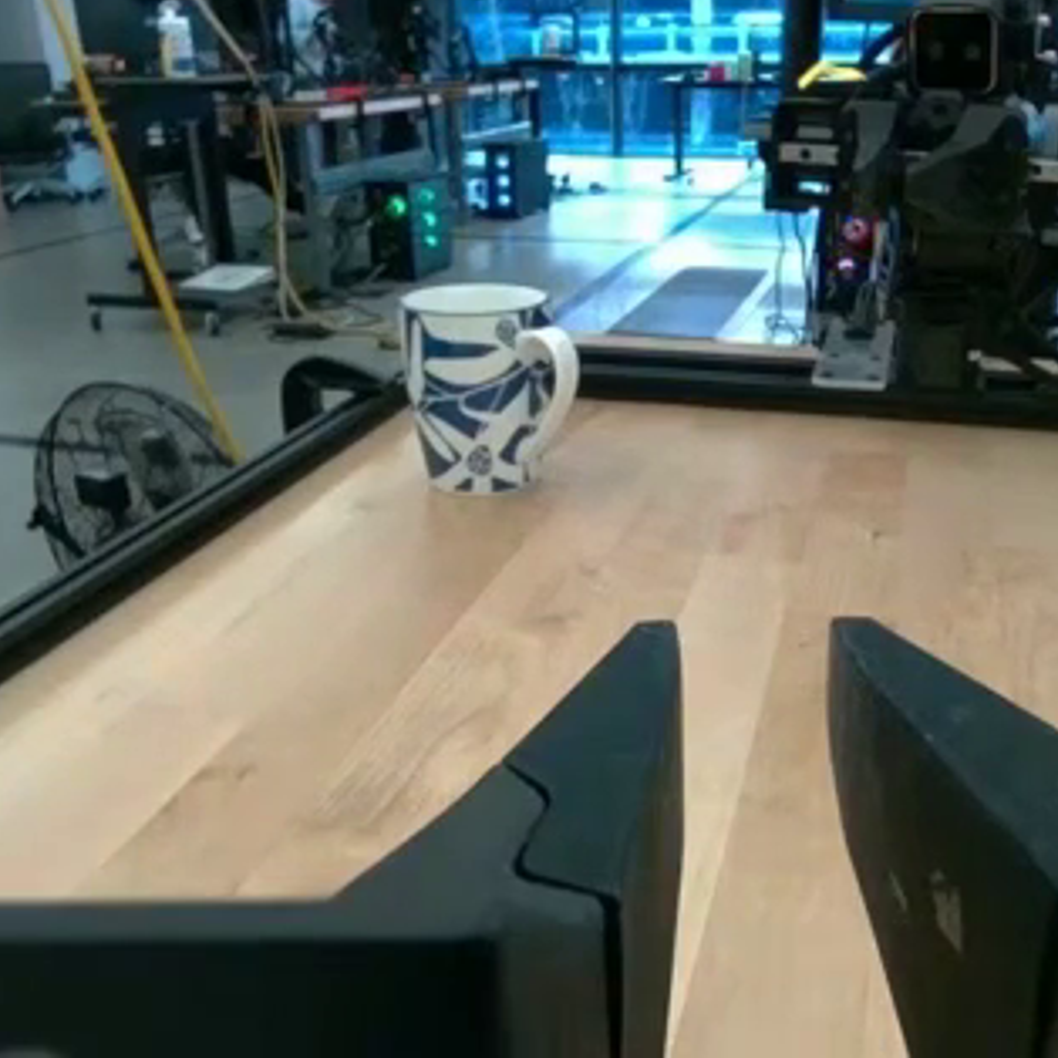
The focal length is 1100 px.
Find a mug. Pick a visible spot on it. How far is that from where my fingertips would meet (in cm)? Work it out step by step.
Where the fingertips would meet: at (746, 654), depth ≈ 11.0 cm
Mug: at (483, 382), depth ≈ 59.6 cm
Forward = object depth - fingertip depth = 59.6 - 11.0 = 48.6 cm
Right of the fingertips ≈ -9.8 cm
Down from the fingertips ≈ -6.3 cm
Total distance = √(forward² + right² + down²) = √(48.6² + (-9.8)² + (-6.3)²) = 50.0 cm
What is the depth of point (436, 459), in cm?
62.5
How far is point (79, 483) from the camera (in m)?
1.861
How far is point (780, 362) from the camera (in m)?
0.844
